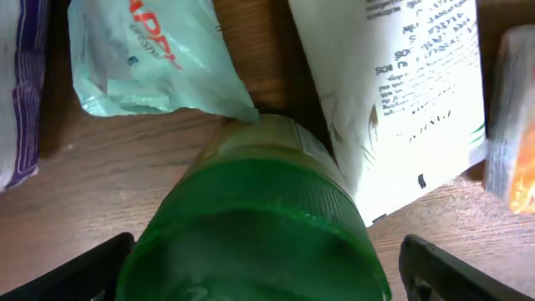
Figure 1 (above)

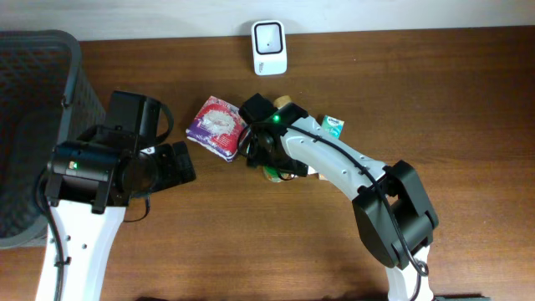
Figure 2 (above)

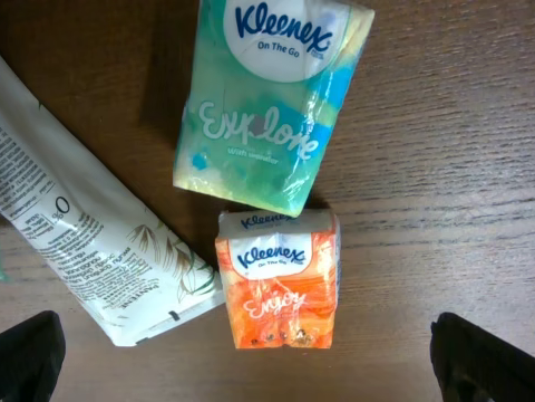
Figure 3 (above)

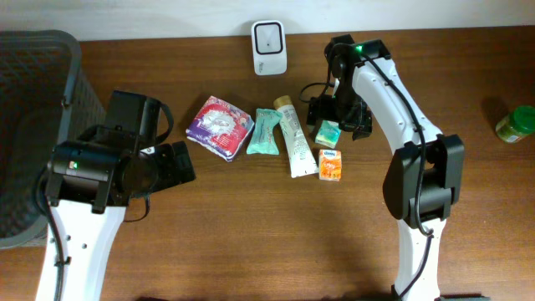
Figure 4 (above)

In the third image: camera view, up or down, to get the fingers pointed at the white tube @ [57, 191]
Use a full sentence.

In the gripper's camera frame, the direction toward the white tube @ [57, 191] is up.

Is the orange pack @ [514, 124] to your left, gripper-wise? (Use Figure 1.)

No.

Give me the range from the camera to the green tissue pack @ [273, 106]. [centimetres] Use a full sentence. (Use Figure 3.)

In camera coordinates, the green tissue pack @ [273, 106] has a depth of 11.7 centimeters.

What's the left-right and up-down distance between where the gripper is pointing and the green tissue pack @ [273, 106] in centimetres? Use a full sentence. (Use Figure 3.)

In the plane at right angles to the fingers, the tool must move to align with the green tissue pack @ [273, 106] by 1.0 centimeters right and 5.0 centimeters up.

